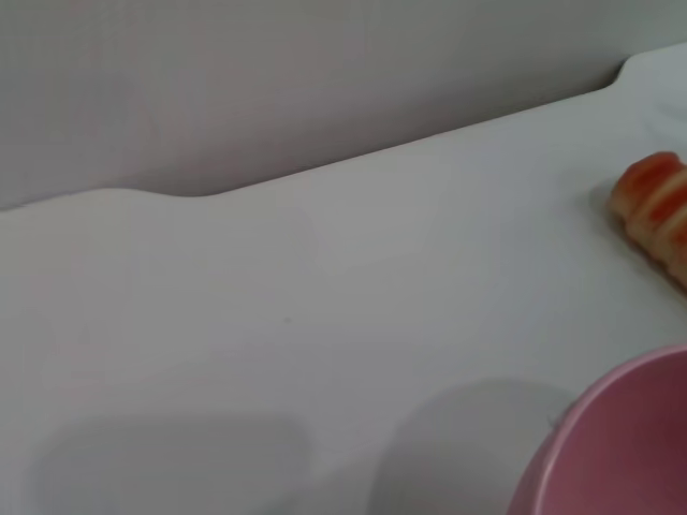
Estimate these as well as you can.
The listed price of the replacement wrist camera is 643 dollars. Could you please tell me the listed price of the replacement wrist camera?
The listed price is 643 dollars.
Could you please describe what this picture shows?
A pink, rounded container and a striped orange-and-cream item that looks like bread or a toy are partly in view on a plain white surface, with a pale grey area behind it.
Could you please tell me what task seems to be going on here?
Possibly handling toy-like food items
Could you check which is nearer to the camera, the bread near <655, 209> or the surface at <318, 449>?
The surface at <318, 449> is the nearer one.
